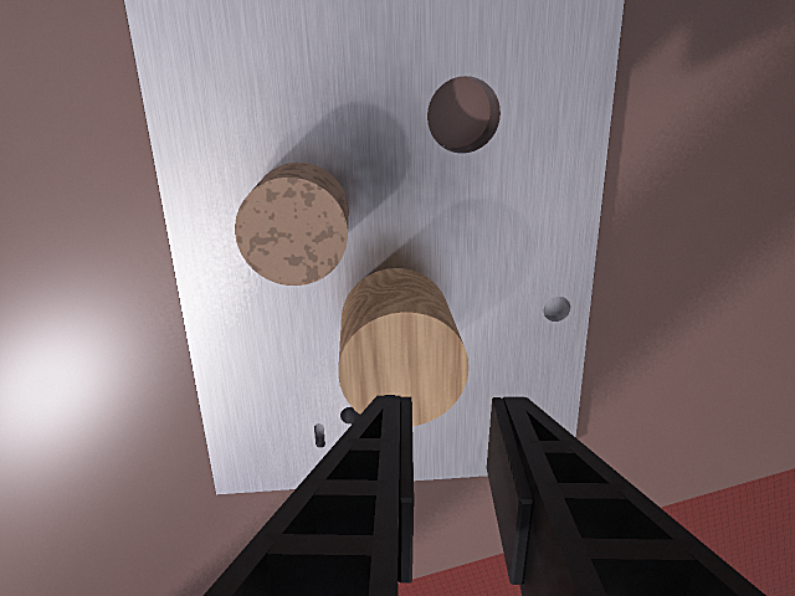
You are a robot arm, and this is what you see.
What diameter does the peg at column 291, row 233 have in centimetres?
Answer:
3 centimeters
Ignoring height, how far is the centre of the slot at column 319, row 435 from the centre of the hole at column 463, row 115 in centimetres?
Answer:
14 centimeters
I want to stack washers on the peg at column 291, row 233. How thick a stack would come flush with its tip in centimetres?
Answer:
3 centimeters
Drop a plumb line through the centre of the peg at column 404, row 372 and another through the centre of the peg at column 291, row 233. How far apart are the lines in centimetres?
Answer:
6 centimeters
